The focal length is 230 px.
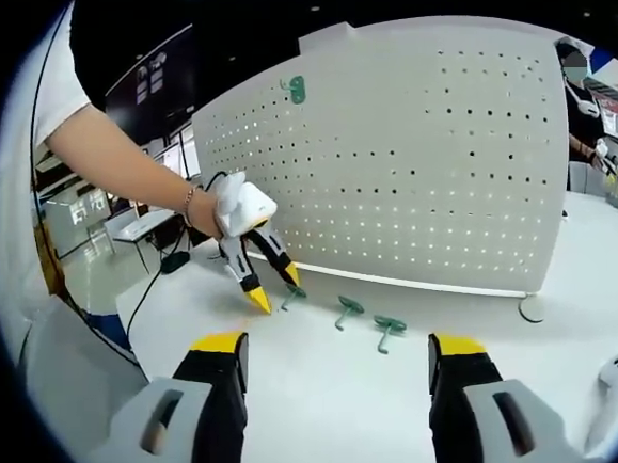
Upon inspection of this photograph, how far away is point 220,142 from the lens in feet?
1.439

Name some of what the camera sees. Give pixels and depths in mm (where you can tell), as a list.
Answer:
- white controller [617, 368]
- pegboard [428, 160]: 238 mm

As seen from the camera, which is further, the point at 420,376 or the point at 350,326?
the point at 350,326

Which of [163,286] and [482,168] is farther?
[163,286]

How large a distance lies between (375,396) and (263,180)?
379 mm

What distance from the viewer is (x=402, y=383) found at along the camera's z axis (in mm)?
181

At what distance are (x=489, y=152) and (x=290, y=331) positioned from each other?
34.5cm

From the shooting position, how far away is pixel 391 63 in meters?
0.207

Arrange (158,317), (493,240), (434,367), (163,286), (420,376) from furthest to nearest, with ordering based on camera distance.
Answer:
1. (163,286)
2. (158,317)
3. (493,240)
4. (420,376)
5. (434,367)

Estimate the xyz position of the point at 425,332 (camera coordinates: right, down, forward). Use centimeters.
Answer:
(14.2, 12.8, 23.5)

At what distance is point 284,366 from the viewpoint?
9.30 inches

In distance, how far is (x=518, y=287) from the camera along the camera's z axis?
21.7 centimetres

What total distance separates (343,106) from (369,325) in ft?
0.974

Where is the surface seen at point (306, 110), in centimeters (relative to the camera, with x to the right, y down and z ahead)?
(-0.7, -17.9, 30.0)

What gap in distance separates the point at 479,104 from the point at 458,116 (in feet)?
0.110

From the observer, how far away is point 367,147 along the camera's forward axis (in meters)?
0.277

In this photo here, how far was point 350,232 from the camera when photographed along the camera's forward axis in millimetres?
348

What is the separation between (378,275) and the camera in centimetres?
35.2
